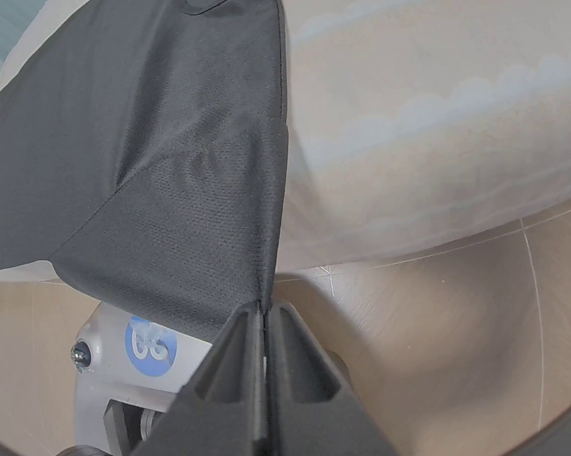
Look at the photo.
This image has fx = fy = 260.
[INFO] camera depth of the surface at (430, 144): 0.111 meters
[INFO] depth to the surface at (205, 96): 0.135 meters
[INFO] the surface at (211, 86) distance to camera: 0.134 meters
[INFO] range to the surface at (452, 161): 0.115 meters
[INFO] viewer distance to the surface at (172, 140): 0.138 meters
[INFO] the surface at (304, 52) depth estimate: 0.121 meters
